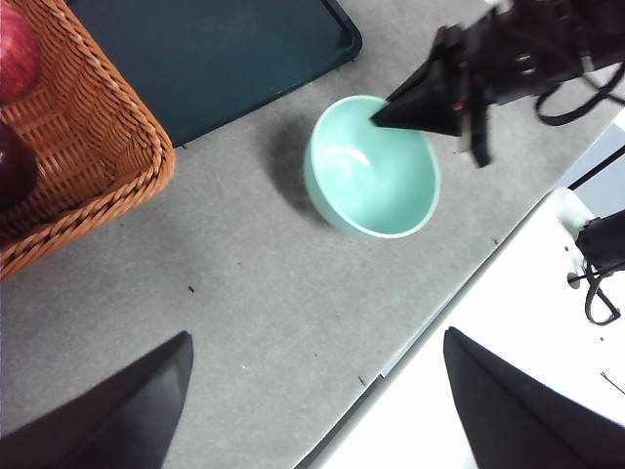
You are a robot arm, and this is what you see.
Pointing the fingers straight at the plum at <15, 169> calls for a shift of 18.5 centimetres left and 1.4 centimetres up.
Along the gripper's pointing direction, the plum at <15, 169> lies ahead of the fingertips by 16.0 centimetres.
